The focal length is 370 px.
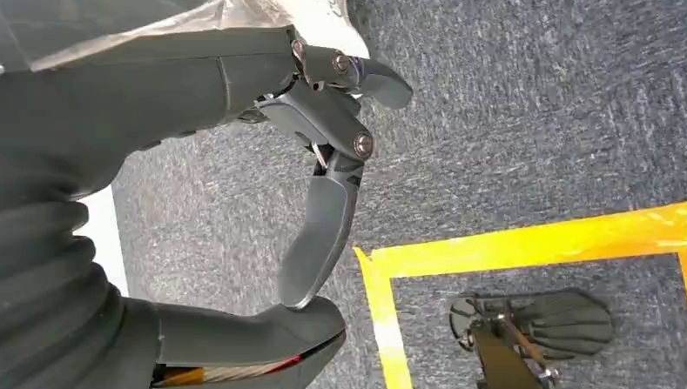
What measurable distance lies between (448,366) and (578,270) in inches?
11.14

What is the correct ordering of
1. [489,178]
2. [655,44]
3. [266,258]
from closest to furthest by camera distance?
[655,44], [489,178], [266,258]

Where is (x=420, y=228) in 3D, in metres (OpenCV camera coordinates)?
(0.138, 0.061, 0.666)

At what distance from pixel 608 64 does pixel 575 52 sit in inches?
1.74

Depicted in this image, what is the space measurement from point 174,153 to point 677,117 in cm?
115.8

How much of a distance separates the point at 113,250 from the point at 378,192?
4.019ft

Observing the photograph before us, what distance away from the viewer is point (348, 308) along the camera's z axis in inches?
30.80

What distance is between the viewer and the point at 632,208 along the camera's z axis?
18.95 inches

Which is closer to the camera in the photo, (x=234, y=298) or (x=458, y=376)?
(x=458, y=376)

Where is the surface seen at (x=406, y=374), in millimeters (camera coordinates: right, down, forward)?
(121, 348, 714)

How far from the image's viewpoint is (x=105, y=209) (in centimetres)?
143.9

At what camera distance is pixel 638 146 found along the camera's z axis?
18.64 inches

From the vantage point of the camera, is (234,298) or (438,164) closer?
(438,164)

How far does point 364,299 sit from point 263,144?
44.1 centimetres

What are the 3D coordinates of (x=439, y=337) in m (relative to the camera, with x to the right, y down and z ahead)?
(0.171, 0.256, 0.664)

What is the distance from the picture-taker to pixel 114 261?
1.44 m

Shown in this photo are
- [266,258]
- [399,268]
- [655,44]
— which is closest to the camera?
[655,44]

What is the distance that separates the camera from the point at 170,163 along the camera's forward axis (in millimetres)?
1163

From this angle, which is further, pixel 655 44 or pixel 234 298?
pixel 234 298

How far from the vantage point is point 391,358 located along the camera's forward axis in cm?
73.0

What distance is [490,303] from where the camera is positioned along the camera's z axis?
1.943ft

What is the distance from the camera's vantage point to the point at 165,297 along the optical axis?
124.8 centimetres

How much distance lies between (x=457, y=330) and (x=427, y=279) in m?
0.10
